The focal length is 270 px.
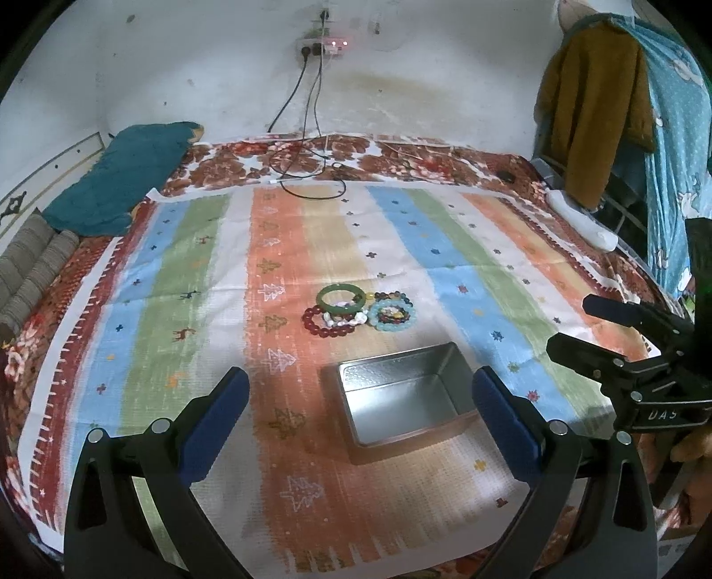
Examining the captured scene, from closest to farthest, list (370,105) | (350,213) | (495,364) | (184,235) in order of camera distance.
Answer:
1. (495,364)
2. (184,235)
3. (350,213)
4. (370,105)

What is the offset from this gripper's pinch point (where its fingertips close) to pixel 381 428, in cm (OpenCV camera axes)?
(2.3, 11.3, 14.5)

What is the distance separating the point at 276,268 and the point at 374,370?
261 millimetres

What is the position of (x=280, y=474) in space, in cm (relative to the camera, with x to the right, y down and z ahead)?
(-8.0, 17.9, 22.0)

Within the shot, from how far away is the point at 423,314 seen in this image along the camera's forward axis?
16.55 inches

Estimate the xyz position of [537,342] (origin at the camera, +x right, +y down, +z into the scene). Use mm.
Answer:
(304, 83, 395)

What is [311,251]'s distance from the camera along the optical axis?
501mm

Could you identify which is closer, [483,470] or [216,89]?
[483,470]

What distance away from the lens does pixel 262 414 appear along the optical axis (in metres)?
0.267

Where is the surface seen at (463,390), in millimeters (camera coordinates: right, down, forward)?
(116, 109, 281)

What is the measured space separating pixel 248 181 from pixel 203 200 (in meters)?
0.157

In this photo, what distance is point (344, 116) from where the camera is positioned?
3.028 ft

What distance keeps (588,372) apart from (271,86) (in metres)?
1.148

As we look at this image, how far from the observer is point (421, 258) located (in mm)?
529

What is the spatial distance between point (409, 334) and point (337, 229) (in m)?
0.291

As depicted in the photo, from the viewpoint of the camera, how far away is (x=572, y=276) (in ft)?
1.924

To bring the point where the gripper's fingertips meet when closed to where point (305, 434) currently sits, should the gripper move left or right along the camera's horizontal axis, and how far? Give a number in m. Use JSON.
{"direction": "left", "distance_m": 0.059}

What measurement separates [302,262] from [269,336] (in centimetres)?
17.2

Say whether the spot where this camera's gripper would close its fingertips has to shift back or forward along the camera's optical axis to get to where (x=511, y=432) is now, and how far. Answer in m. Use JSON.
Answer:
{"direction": "back", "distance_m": 0.059}

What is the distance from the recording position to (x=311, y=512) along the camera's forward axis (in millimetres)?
194

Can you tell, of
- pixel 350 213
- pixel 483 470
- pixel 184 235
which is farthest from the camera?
pixel 350 213

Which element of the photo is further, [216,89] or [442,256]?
[216,89]

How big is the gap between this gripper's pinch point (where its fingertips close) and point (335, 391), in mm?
195

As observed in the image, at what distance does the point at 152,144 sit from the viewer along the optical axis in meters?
0.611

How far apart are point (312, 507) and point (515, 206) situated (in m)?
1.077

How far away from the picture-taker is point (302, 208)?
61.9 cm

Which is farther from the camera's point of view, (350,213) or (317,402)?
(350,213)
